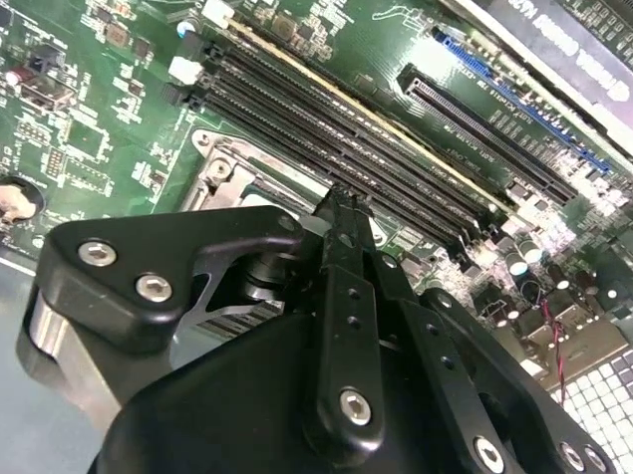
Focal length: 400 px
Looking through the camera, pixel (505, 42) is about 0.08 meters away.
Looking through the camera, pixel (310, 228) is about 0.13 meters away.
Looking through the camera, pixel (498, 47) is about 0.08 meters away.
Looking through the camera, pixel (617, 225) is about 0.19 meters away.
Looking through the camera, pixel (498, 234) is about 0.17 meters away.
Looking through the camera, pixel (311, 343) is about 0.08 meters away.
